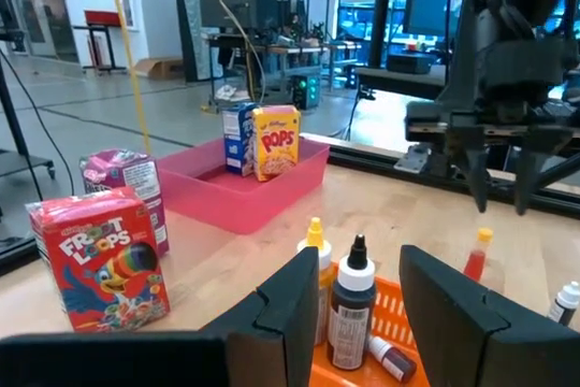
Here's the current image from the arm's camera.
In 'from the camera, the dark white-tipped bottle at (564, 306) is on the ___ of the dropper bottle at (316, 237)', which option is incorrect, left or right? Left.
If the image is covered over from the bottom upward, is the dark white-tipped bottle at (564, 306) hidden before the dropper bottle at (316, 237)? Yes.
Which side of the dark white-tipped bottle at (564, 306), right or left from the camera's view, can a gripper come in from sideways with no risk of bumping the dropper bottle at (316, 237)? Right.
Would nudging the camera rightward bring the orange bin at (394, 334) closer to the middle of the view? Yes.
